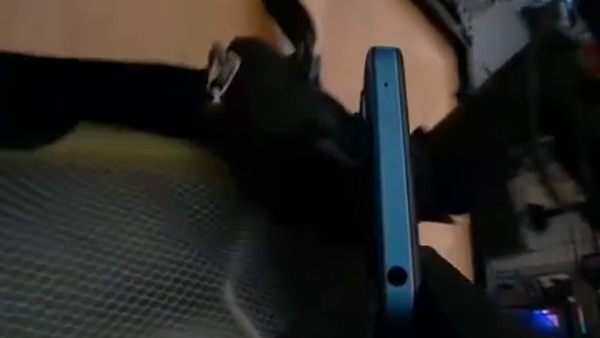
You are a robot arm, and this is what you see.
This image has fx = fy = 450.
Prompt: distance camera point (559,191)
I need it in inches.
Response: That's 10.0in.

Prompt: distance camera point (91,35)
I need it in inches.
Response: That's 11.1in.

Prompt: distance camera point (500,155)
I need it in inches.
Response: That's 10.9in.

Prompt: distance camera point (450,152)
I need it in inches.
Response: That's 11.7in.

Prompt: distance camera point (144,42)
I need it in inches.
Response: That's 12.1in.

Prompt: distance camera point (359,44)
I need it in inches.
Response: That's 19.7in.

